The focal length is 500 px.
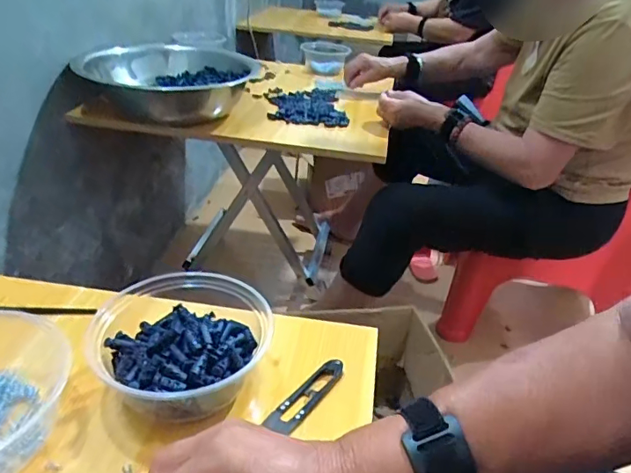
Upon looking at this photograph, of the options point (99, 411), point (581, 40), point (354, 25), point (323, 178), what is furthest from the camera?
point (354, 25)

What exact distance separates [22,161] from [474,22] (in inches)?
53.89

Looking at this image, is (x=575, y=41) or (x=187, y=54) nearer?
(x=575, y=41)

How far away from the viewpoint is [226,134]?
0.878 metres

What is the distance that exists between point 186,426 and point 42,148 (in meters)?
0.699

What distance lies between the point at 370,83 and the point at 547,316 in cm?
73.4

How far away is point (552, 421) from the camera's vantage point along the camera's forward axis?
292 mm

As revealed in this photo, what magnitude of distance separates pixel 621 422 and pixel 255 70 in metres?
0.894

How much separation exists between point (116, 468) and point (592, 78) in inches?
32.37

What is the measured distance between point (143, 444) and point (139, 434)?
10 millimetres

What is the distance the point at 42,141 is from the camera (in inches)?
35.01

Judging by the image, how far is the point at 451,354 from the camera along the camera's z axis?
116.9 cm

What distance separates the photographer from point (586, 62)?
76.9 centimetres

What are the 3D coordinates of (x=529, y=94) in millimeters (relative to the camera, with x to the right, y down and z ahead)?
(419, -279, 965)

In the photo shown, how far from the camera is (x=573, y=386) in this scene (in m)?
0.292

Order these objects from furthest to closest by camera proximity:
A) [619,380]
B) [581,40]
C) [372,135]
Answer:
[372,135] > [581,40] > [619,380]

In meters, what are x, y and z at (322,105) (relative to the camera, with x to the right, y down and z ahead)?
(0.015, -0.272, 1.034)

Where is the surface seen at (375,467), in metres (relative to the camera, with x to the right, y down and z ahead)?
(0.035, 0.134, 0.293)

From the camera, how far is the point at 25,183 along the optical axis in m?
0.862

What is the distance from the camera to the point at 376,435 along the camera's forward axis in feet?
1.012

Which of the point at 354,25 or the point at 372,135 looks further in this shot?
the point at 354,25

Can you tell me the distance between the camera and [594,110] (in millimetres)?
801

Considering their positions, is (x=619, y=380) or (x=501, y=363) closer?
(x=619, y=380)
